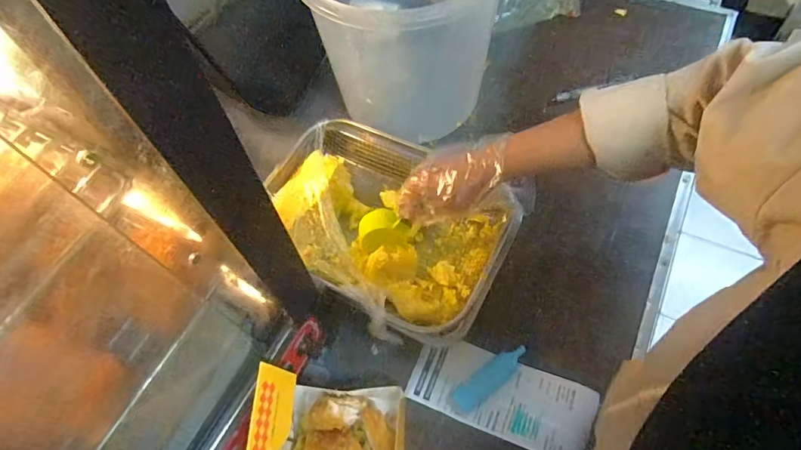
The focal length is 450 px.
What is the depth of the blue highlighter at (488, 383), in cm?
48.4
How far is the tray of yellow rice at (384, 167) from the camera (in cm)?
54.7
